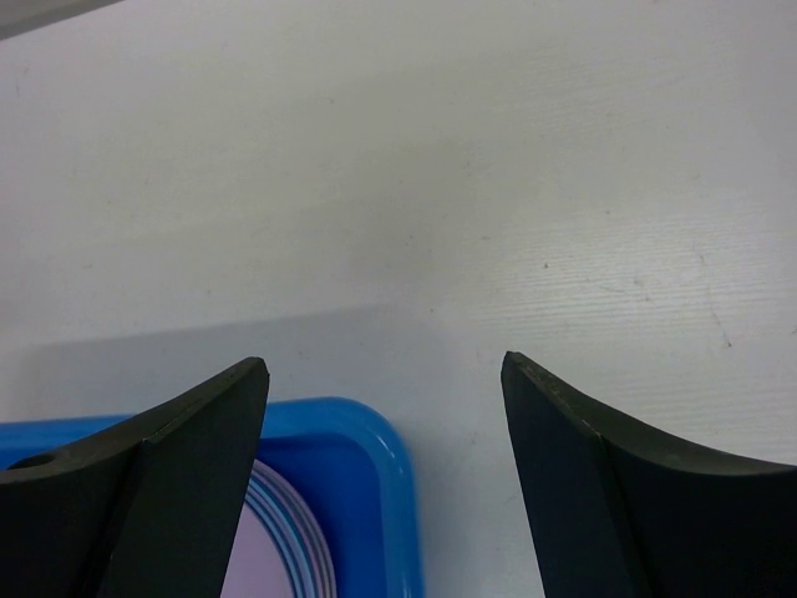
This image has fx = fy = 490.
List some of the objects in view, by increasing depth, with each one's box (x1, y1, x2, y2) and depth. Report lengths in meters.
stacked plastic plate: [222, 460, 336, 598]; 0.298 m
blue plastic bin: [0, 399, 423, 598]; 0.360 m

